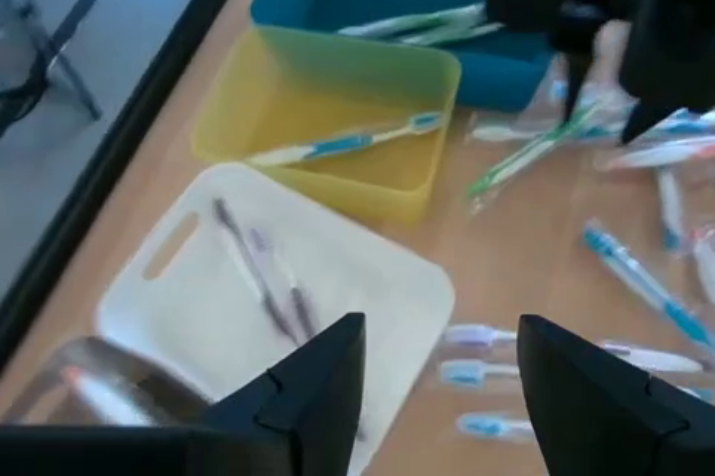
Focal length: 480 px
the white bin near (x=238, y=313) range from camera ... 366 mm
required lateral move for the white bin near (x=238, y=313) ... left
